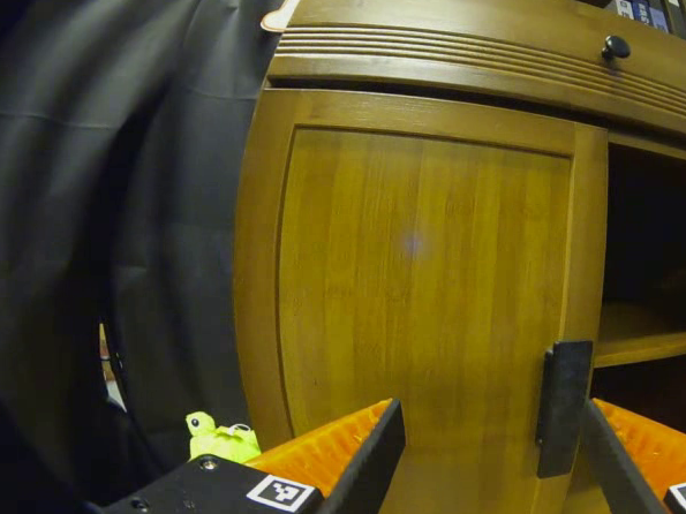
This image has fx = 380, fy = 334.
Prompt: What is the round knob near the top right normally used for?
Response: It is normally gripped to pull open the part of the furniture it is attached to.

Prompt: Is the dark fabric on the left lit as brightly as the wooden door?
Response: No, the fabric is in much dimmer light than the door.

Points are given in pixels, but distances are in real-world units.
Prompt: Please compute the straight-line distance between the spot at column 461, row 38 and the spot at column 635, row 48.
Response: ~17.3 centimeters

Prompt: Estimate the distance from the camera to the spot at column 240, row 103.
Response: It's 66.4 centimeters away.

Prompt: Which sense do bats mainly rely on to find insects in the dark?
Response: Hearing, through echolocation

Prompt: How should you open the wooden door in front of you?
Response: Grip its handle and pull gently

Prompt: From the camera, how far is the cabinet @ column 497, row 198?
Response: The depth is 23.3 centimeters.

